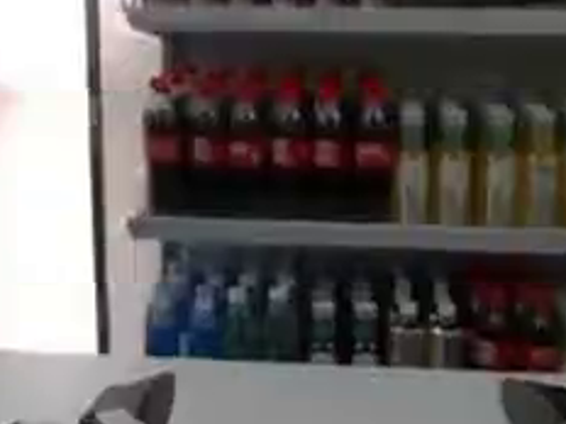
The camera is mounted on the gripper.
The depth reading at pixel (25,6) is 201 centimeters.
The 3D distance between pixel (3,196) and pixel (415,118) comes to 124 centimeters.
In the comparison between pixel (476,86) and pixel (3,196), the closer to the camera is pixel (476,86).
